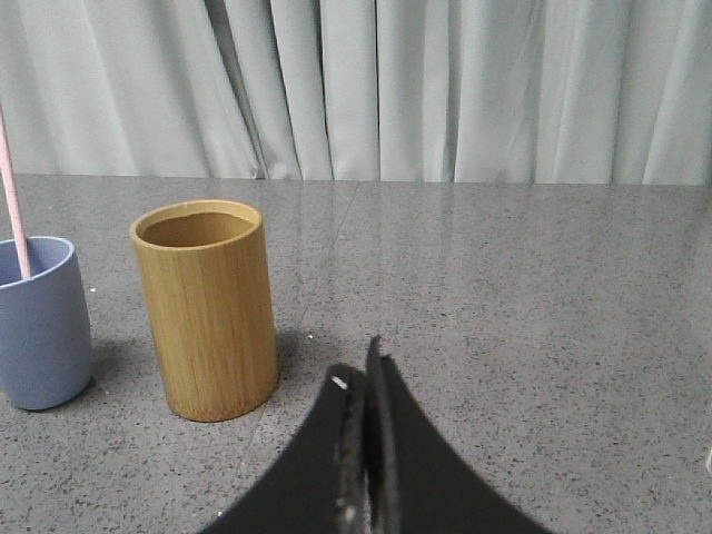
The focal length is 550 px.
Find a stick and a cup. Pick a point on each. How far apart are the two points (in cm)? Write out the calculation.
Stick: at (20, 233), depth ≈ 38.1 cm
Cup: at (201, 255), depth ≈ 31.8 cm
Gap across the image ≈ 14.3 cm
Depth gap = 38.1 - 31.8 = 6.3 cm
Straight-line distance = √(gap across the image² + depth gap²) = √(14.3² + 6.3²) = 15.6 cm
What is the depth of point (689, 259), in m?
0.56
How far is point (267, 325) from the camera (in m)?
0.37
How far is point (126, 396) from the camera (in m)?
0.40
